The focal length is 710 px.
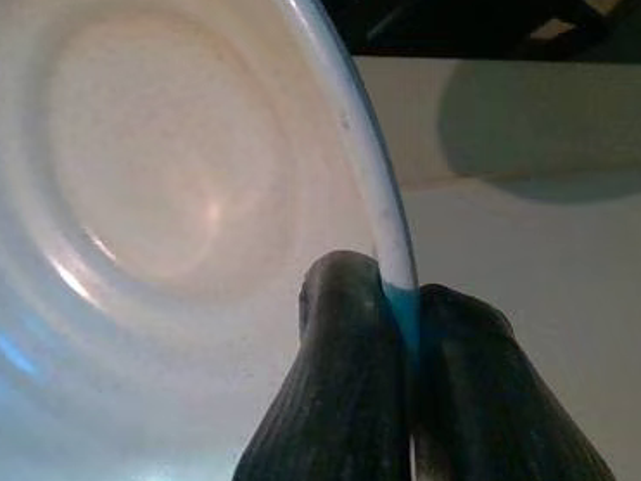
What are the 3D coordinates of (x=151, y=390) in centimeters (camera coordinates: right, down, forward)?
(-3.8, 3.4, 16.3)

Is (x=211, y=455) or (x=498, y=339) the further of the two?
(x=211, y=455)

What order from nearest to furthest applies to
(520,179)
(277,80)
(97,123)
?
(277,80) → (97,123) → (520,179)

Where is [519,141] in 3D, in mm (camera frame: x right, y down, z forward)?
(162, -81, 570)

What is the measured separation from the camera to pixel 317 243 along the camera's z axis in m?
0.125

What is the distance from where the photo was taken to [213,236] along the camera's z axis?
0.491 feet

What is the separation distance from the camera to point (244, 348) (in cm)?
14.9

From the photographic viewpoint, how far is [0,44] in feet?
0.479

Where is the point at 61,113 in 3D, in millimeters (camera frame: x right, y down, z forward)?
(-55, -27, 153)

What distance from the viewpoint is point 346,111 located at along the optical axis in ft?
0.254

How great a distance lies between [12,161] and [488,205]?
43.2cm

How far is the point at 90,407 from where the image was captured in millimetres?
167

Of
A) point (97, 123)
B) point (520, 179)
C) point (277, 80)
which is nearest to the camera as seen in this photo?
point (277, 80)

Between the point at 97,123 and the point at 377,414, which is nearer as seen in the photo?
the point at 377,414

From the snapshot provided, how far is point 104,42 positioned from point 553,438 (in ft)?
0.372

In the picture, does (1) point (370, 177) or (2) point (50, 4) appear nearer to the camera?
(1) point (370, 177)

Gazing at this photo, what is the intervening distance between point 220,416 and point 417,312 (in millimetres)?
82

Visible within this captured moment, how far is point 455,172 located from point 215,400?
1.340 feet

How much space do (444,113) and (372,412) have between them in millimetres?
496

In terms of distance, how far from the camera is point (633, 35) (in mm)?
913

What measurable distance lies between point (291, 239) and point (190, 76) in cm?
3.6

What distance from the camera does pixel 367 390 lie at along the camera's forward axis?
69 millimetres

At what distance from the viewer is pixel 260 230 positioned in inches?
5.46
